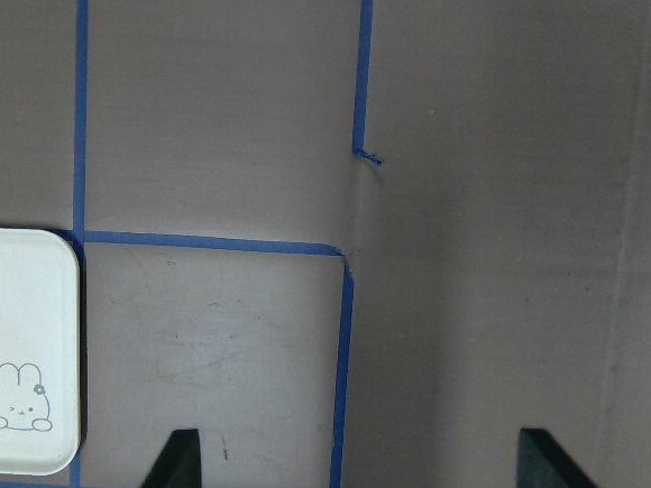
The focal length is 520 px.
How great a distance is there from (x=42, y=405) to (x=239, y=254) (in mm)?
229

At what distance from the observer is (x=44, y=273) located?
0.460 m

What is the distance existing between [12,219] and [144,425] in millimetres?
219

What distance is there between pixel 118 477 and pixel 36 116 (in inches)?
13.14

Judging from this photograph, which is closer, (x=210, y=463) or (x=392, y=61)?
(x=392, y=61)

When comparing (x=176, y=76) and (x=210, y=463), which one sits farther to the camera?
(x=210, y=463)

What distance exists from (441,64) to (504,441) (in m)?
0.343

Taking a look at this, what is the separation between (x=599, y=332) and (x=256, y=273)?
1.028 feet

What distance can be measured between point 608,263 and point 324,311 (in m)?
0.256

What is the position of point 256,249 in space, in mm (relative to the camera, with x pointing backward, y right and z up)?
(-461, -61, -5)

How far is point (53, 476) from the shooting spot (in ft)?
1.571

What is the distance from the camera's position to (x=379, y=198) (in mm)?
457

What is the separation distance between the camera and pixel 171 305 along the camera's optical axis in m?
0.465

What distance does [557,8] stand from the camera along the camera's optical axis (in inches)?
17.53

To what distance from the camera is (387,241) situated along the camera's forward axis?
461mm

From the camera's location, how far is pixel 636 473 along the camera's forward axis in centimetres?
48.0

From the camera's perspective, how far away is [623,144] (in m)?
0.455

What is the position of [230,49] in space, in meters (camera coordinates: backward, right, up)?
(-0.447, -0.081, 0.166)

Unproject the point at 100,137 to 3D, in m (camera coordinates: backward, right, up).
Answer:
(-0.453, -0.195, 0.093)

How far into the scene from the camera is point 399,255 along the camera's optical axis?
18.18 inches
